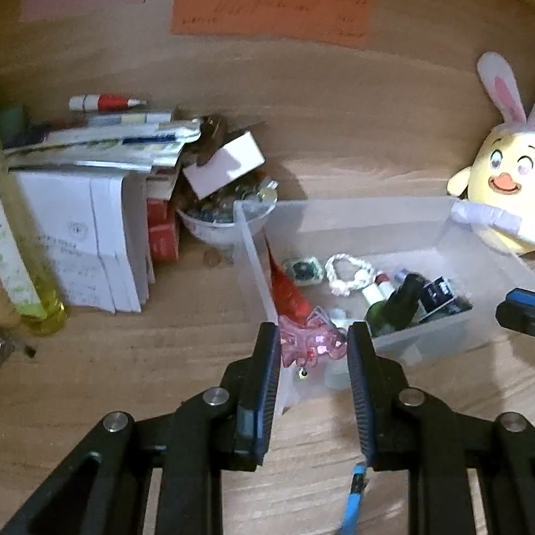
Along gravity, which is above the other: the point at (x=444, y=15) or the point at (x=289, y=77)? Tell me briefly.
It's the point at (x=444, y=15).

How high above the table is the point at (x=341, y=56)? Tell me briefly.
It's 0.199 meters up.

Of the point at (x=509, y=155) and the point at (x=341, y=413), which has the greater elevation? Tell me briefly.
The point at (x=509, y=155) is higher.

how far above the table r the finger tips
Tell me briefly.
The drop is 0.129 meters.

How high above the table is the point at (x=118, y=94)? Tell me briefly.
Its height is 0.154 meters.

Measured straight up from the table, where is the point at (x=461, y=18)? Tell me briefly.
Its height is 0.287 meters.

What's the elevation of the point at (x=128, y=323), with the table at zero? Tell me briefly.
It's 0.000 meters up.

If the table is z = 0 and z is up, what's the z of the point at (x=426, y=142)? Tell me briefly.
It's 0.103 meters up.

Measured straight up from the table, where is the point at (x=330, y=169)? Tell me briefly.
It's 0.054 meters up.

